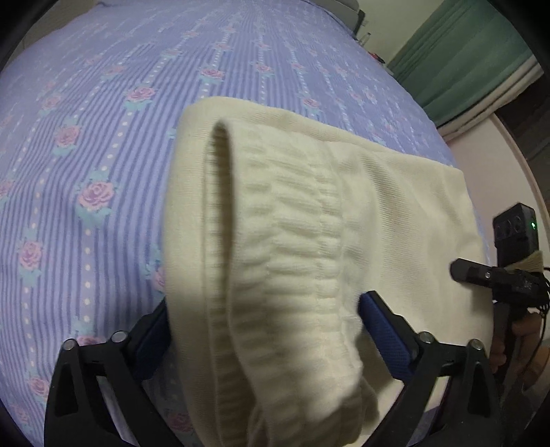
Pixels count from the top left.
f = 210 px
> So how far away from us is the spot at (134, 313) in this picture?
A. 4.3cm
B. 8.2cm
B
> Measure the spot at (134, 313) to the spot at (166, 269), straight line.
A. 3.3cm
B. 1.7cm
A
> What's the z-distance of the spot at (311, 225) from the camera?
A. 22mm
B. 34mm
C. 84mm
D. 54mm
C
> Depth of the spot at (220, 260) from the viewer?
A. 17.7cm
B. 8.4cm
B
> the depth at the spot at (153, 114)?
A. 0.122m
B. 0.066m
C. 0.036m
A
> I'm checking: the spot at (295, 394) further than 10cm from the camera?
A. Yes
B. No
B
